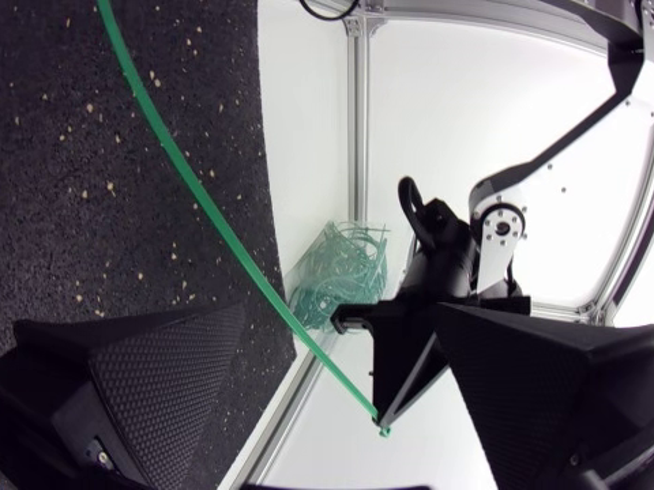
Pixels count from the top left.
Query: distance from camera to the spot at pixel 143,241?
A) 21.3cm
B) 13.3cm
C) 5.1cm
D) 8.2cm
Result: A
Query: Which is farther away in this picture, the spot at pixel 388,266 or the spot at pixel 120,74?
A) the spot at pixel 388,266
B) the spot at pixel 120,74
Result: A
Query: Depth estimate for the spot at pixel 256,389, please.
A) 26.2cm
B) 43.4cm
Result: B
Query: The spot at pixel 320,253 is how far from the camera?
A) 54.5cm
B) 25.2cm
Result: A
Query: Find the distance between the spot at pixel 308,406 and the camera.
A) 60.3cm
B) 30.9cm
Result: A
